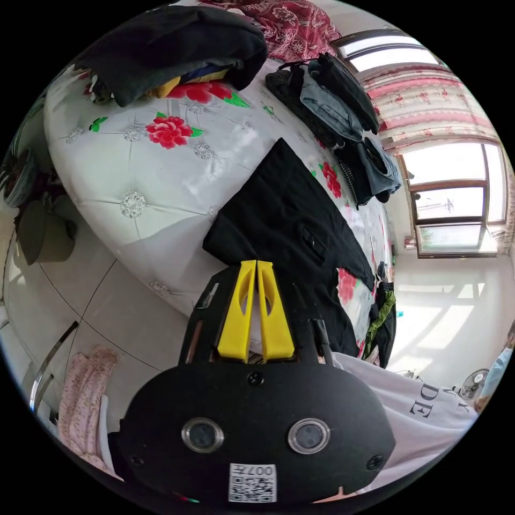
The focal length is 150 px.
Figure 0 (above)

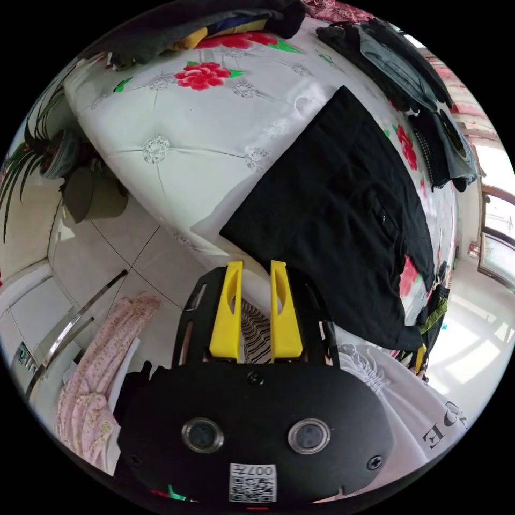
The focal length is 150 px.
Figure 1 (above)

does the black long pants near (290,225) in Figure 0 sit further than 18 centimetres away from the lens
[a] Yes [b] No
a
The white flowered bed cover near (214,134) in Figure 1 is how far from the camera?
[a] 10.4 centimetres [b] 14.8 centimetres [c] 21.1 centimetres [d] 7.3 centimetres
b
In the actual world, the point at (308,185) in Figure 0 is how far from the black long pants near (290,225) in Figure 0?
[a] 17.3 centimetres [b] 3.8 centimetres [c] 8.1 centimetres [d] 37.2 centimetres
a
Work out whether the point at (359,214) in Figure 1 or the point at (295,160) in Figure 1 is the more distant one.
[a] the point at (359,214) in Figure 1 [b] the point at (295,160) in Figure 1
a
